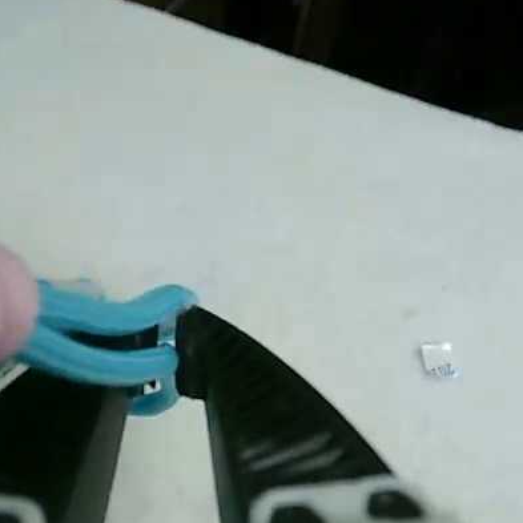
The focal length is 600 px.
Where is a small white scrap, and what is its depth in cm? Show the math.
Location: (439, 358)
Opposite edges: (436, 344), (442, 377)
Size in the image = √((442 - 436)² + (377 - 344)²) = 34 px
Physical size ≈ 1.3 cm
Distance from the camera = focal length · physical size / size in the image = 600 · 1.3 / 34 = 22.9 cm
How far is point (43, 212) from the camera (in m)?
0.274
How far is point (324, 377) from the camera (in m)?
0.231
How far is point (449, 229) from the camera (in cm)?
28.2
